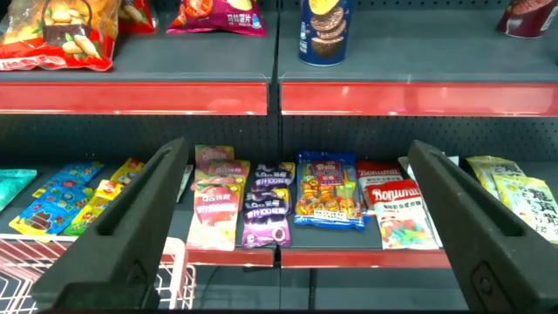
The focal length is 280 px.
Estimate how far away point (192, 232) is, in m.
0.650
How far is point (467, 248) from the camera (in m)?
0.087
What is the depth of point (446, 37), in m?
0.447
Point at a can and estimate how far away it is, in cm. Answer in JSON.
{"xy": [326, 14], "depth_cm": 33.6}
